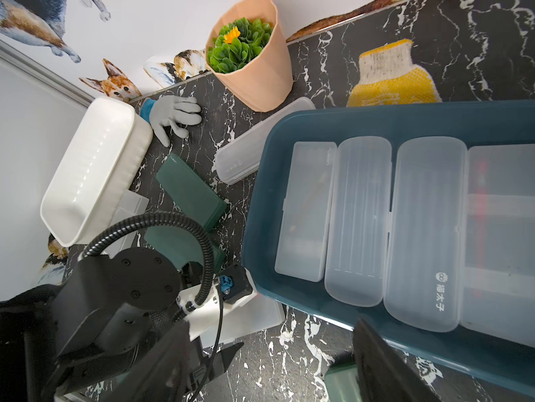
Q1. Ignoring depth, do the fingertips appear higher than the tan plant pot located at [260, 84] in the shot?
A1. No.

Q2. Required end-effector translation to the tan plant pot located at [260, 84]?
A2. It's 2.3 cm to the left, 8.6 cm up and 35.8 cm forward.

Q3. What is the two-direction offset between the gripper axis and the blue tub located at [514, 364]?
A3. In gripper coordinates, pointing the fingers straight at the blue tub located at [514, 364] calls for a shift of 22.5 cm to the right and 13.1 cm down.

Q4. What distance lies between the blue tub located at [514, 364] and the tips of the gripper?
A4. About 26.8 cm from the blue tub.

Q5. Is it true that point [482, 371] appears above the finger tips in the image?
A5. No.

